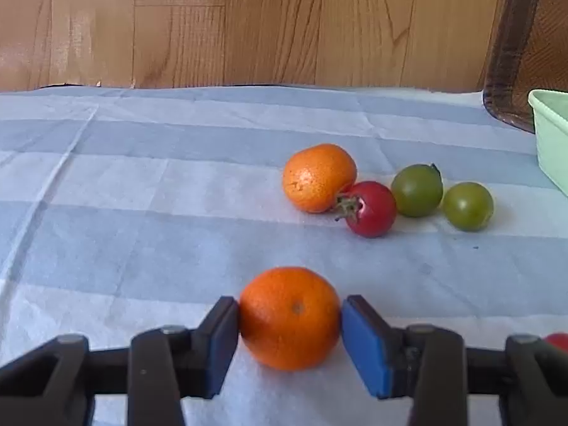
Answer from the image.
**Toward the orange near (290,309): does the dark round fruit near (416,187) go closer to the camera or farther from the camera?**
Closer

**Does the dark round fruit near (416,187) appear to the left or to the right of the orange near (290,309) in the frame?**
Right

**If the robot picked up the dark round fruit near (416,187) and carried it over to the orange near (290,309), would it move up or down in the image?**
Down

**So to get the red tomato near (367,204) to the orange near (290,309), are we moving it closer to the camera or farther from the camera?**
Closer

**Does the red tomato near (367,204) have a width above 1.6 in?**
No

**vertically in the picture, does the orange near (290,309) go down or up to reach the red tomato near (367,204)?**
Up

